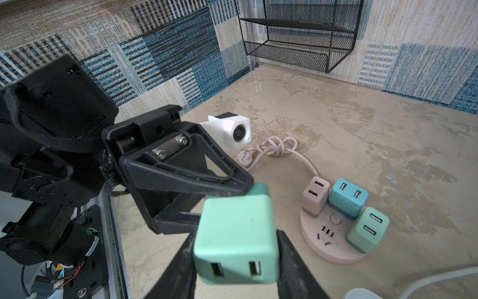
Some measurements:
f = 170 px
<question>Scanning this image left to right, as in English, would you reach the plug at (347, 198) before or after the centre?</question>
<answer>After.</answer>
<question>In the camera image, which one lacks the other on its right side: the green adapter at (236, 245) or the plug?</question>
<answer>The plug.</answer>
